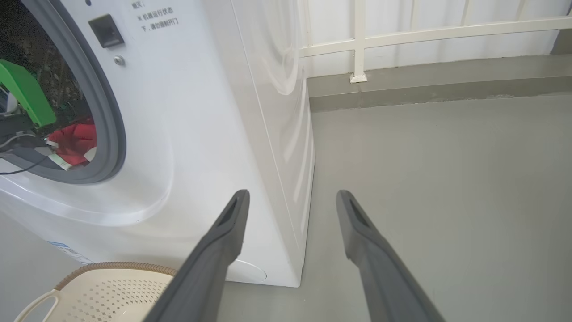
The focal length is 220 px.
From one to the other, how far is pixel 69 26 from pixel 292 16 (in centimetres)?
31.8

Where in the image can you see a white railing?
(357, 40)

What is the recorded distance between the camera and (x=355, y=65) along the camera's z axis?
87.6 centimetres

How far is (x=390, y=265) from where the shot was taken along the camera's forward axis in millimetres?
65

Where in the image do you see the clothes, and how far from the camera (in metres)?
[73, 141], 0.341 metres

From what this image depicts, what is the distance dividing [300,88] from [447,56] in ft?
2.642

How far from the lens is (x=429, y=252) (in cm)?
41.5

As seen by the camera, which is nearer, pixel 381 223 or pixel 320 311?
pixel 320 311

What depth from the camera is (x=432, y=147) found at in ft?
2.115

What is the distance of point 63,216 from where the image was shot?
35.5 centimetres

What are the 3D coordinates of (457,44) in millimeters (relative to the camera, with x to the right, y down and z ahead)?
(685, -463, 838)

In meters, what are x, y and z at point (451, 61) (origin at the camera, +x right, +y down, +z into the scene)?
(0.700, -0.419, 0.896)

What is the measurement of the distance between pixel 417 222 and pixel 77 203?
2.135ft

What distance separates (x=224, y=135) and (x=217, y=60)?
2.43 inches

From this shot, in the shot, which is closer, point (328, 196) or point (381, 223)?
point (381, 223)

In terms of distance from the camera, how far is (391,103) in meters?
0.863

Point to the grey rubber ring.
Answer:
(110, 130)

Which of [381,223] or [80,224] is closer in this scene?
[80,224]

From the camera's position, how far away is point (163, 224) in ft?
1.000

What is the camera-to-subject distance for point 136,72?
0.181 meters
